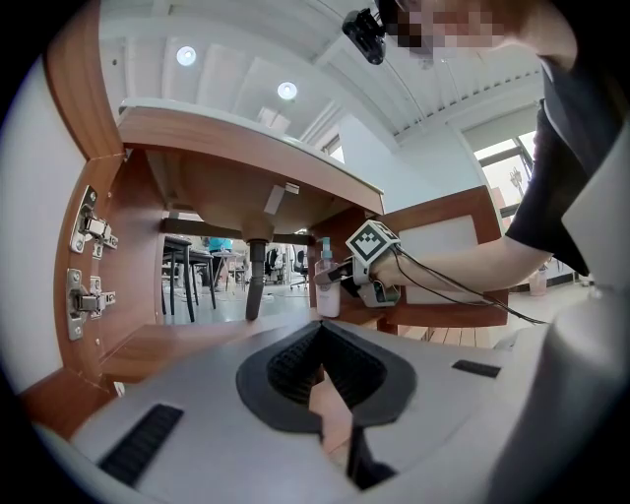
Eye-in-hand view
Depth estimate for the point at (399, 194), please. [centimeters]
~223.1 centimeters
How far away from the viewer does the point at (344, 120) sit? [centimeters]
~324.5 centimeters
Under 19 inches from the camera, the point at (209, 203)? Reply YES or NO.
YES
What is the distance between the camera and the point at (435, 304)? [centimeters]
~25.6 centimeters
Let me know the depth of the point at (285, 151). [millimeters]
~221 millimeters
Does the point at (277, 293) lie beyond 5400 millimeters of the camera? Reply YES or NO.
NO
